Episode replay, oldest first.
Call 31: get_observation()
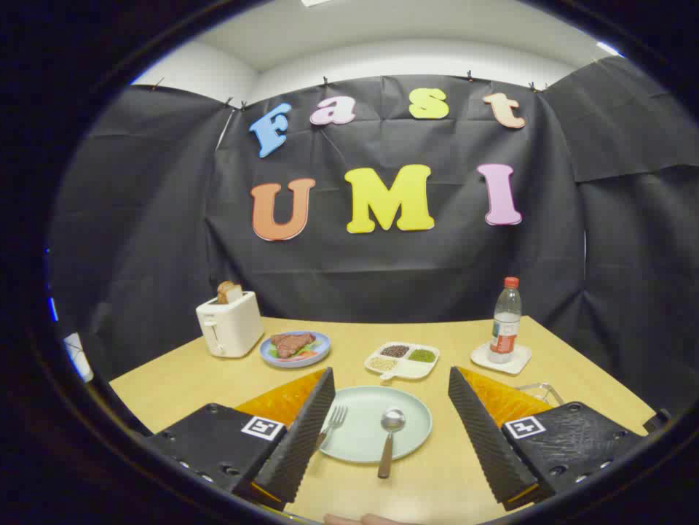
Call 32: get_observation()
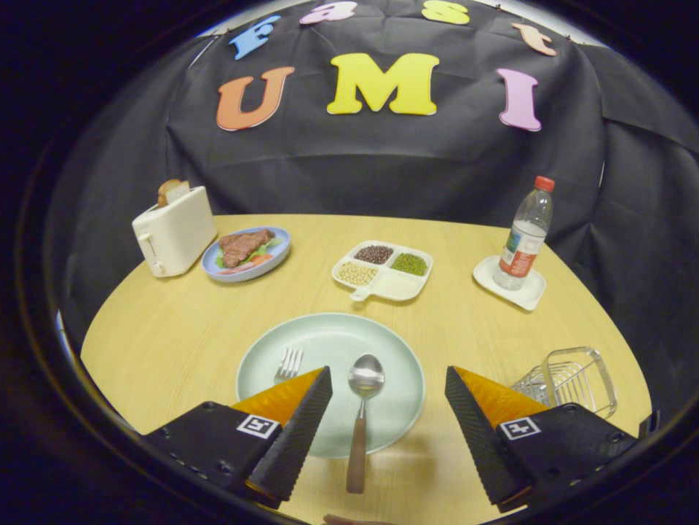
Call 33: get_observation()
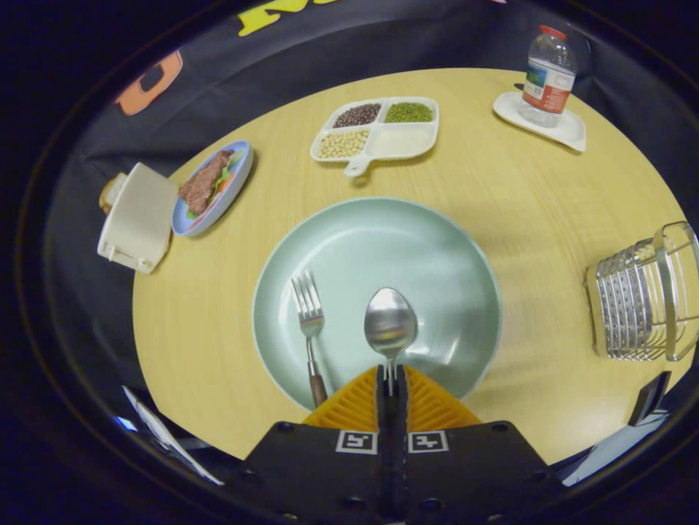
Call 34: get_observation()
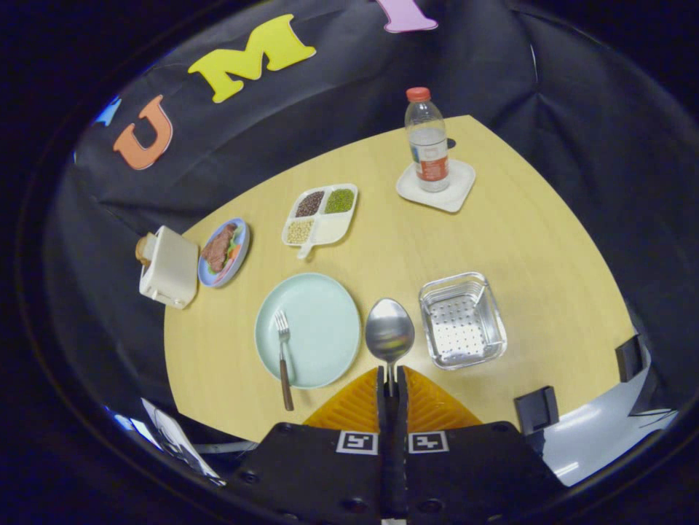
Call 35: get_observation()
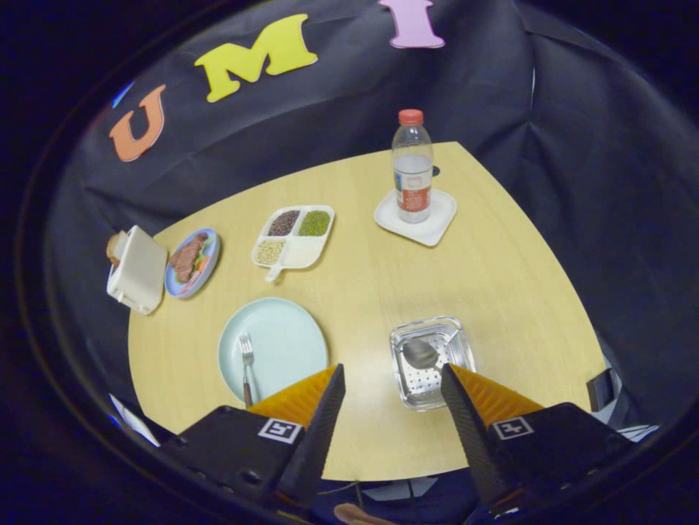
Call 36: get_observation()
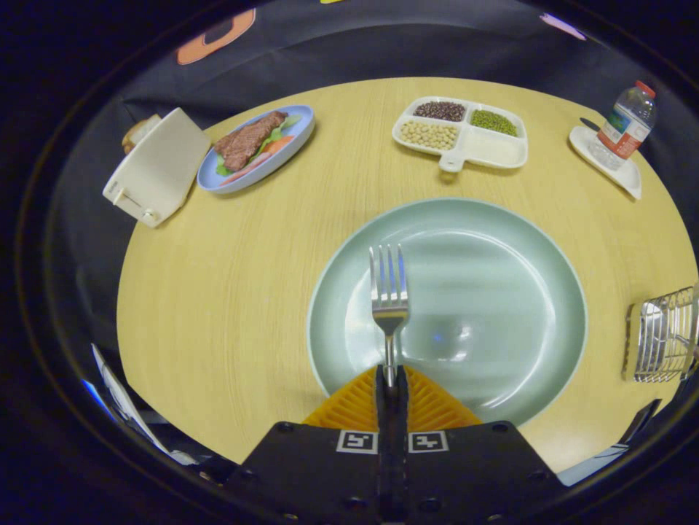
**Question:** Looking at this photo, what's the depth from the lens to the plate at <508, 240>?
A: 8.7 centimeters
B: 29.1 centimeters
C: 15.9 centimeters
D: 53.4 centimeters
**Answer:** C

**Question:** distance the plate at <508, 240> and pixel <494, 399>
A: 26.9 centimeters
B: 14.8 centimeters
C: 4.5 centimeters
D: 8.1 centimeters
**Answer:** B

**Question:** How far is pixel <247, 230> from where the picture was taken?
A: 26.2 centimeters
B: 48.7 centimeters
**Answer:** A

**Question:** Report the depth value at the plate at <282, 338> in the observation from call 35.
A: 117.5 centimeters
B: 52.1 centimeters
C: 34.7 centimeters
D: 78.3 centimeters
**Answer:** C

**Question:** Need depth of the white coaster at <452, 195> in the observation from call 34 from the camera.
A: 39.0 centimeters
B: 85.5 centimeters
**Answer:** A

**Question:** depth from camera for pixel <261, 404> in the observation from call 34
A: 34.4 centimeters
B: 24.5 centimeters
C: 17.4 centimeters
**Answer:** A

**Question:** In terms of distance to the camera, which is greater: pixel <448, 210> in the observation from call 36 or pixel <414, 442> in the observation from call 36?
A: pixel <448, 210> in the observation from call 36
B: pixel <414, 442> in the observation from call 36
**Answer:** A

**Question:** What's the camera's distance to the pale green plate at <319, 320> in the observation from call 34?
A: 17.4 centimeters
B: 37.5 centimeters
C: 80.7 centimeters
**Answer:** B

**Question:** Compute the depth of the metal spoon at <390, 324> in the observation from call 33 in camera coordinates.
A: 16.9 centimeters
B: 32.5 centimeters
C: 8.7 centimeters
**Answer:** A

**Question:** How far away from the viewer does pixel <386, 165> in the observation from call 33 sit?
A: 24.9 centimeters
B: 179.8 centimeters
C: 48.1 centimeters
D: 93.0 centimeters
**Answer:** A

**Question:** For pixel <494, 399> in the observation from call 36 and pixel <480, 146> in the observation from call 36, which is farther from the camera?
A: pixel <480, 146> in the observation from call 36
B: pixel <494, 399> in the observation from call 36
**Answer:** A

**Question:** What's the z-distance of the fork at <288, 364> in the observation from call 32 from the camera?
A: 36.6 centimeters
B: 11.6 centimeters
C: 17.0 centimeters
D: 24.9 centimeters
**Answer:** D

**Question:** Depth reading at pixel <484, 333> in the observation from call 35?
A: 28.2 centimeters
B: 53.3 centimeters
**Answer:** A

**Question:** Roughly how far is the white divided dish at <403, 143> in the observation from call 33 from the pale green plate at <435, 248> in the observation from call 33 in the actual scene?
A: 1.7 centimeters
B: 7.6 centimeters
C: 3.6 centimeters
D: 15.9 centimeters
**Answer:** D

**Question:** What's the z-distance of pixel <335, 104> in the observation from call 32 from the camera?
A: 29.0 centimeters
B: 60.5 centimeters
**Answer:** B

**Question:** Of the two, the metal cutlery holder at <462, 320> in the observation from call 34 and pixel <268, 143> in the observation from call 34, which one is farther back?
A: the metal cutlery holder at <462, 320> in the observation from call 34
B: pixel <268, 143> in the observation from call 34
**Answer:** B

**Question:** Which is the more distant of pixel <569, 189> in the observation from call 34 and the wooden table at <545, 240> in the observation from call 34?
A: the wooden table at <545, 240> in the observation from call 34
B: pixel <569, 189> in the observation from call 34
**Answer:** B

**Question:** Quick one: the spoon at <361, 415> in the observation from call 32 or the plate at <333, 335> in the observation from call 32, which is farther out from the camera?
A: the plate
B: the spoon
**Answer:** A

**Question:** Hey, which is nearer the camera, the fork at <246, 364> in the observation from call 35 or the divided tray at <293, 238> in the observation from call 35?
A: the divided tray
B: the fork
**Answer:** B

